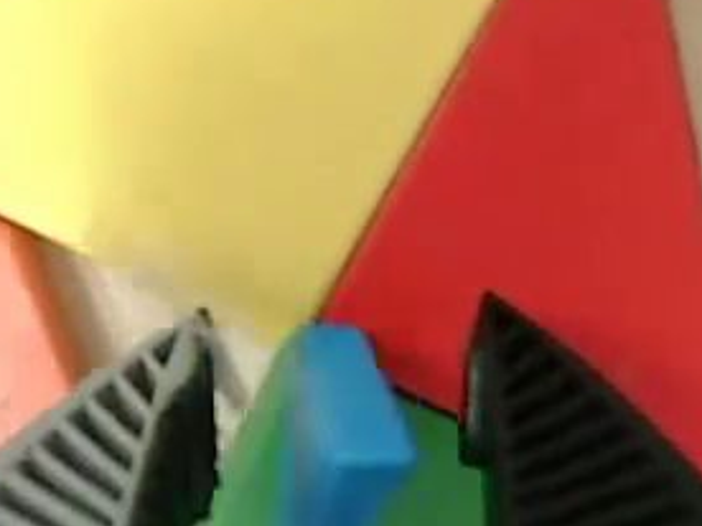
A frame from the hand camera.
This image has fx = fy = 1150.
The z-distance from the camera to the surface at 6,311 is 12.8 cm.
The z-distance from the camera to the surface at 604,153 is 13.0 cm.
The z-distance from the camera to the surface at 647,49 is 12.8 cm.
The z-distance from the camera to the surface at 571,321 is 13.6 cm.
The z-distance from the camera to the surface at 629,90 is 12.9 cm.
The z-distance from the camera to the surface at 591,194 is 13.2 cm.
